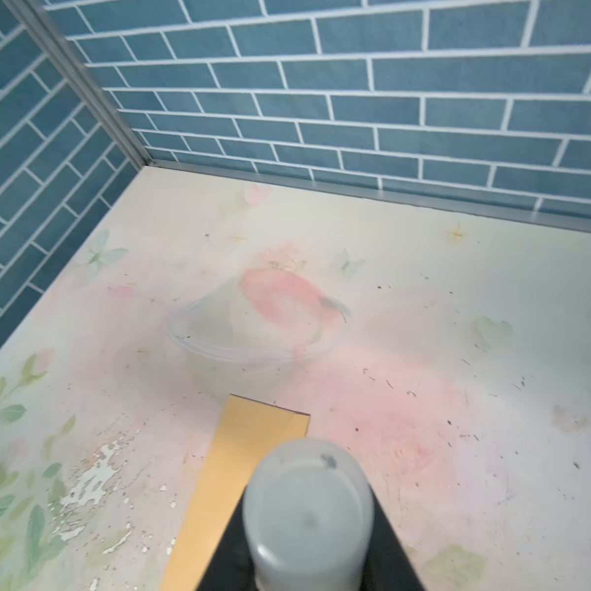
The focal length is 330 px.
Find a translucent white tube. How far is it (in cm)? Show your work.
Pixel: (307, 497)
Endpoints: (243, 514), (373, 514)
Size in the image = 373 − 243 = 130 px
Physical size ≈ 2.5 cm
Distance = focal length × physical size ÷ size in the image = 330 × 2.5 ÷ 130 = 6.3 cm
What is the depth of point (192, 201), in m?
0.63
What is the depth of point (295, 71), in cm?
43.8
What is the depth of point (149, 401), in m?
0.45
